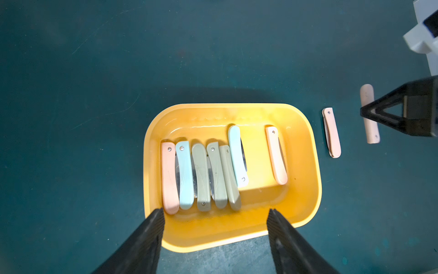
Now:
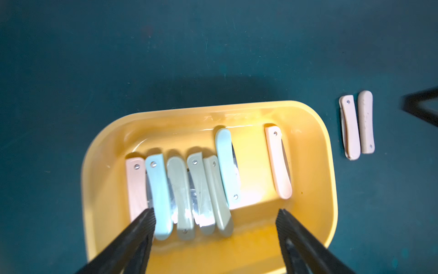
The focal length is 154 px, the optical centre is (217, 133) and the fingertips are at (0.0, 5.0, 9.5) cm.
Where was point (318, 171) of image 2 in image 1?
[306, 158]
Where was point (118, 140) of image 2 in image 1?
[161, 127]
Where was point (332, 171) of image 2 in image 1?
[317, 160]
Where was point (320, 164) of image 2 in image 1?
[307, 153]
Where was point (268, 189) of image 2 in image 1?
[268, 176]
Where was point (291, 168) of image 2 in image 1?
[286, 160]
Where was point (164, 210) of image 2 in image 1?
[188, 185]
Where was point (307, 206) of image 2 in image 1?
[299, 188]
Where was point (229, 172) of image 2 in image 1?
[238, 159]
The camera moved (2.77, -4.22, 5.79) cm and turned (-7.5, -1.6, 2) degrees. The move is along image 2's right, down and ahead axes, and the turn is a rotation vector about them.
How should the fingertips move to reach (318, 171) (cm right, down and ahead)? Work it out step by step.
In image 1: (306, 158)
Lens distortion: small
Without the rotation = (306, 158) rotated by (7.5, 1.6, -2) degrees = (311, 135)
Parallax in y = 135 - 171 = -36 px
Pixels from centre = 135 - 133 = 2 px
Depth = (focal length · move down - pixels from centre · move ahead) / parallax = (154 · (-4.22) - 2 · 5.79) / (-36) = (-649.88 - 11.58) / (-36) = -661.46 / (-36) = 18.4 cm
Right of the camera ≈ 12.2 cm
Down from the camera ≈ 4.3 cm
From the fingertips = (right, down, depth) - fingertips = (12.2, 4.3, 18.4) - (0.0, 5.0, 9.5) = (12.2, -0.7, 8.9) cm
Between the fingers? no
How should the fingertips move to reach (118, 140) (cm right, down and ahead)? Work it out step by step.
In image 1: (161, 127)
Lens distortion: small
Without the rotation = (161, 127) rotated by (7.5, 1.6, -2) degrees = (165, 109)
Parallax in x = 165 - 118 = 47 px
Pixels from centre = 165 - 217 = -52 px
Depth = (focal length · move right - pixels from centre · move ahead) / parallax = (154 · 2.77 - (-52) · 5.79) / 47 = (426.58 - (-301.08)) / 47 = 727.66 / 47 = 15.5 cm
Right of the camera = (x - centre x) · depth / focal length = (118 - 217) · 15.5 / 154 = -10.0 cm
Down from the camera = (y - centre y) · depth / focal length = (140 - 133) · 15.5 / 154 = 0.7 cm
From the fingertips = (right, down, depth) - fingertips = (-10.0, 0.7, 15.5) - (0.0, 5.0, 9.5) = (-10.0, -4.3, 6.0) cm
Between the fingers? no
